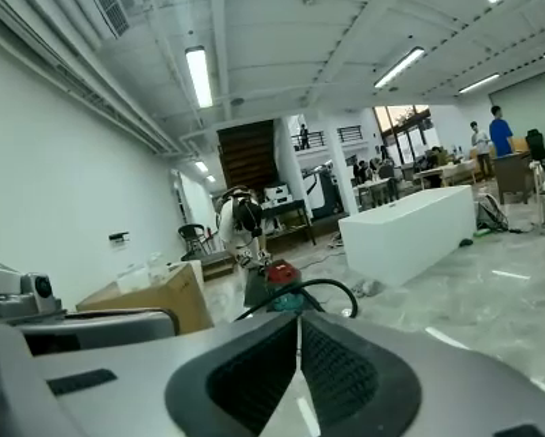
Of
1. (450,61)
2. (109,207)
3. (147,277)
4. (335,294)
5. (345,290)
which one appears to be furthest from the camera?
(450,61)

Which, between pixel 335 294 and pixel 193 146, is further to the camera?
pixel 193 146

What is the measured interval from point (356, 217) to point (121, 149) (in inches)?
127.89

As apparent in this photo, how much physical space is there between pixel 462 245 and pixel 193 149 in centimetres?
517.6

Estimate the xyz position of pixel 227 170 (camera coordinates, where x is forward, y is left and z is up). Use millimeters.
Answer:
(5223, 1172, 1218)

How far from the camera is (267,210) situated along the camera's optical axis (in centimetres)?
346.2

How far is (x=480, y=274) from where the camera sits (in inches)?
43.73

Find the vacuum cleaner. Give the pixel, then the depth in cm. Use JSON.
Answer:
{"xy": [279, 278], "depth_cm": 158.1}

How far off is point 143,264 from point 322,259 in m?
2.414

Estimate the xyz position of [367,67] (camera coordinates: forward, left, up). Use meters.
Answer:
(2.944, -1.671, 2.754)

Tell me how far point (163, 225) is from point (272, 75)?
3185 mm

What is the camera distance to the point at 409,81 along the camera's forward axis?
11.598 feet

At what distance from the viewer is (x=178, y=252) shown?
3959 millimetres

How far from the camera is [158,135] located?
10.399ft

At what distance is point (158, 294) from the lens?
1.233 meters

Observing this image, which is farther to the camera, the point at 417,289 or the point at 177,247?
the point at 177,247

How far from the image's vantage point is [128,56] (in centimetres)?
168.0

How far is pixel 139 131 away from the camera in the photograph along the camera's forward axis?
2843 millimetres
